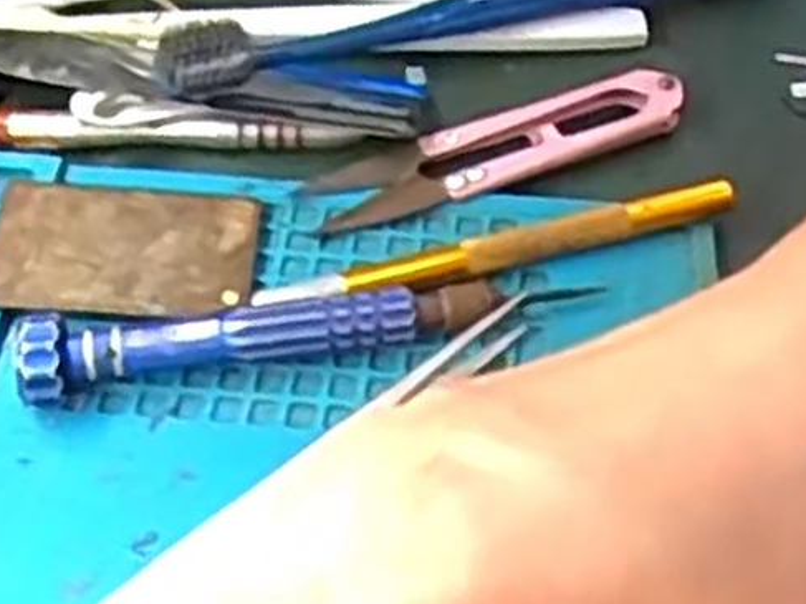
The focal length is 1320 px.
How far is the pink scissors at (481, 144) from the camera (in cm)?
33.0
